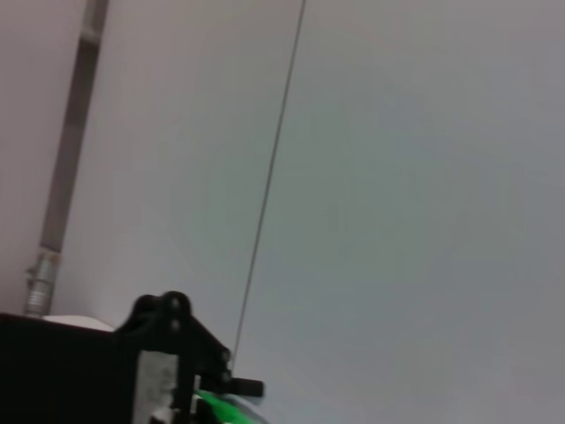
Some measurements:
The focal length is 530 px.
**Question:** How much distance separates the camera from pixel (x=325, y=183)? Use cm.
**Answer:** roughly 55.5 cm

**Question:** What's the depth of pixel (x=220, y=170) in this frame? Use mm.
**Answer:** roughly 661 mm

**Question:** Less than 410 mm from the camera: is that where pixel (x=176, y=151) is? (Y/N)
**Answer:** N

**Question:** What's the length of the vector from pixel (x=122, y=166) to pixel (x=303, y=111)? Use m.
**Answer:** roughly 0.342 m

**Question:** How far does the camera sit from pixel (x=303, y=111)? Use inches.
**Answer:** roughly 22.9 in

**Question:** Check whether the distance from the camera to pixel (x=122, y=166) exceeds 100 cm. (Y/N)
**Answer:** N

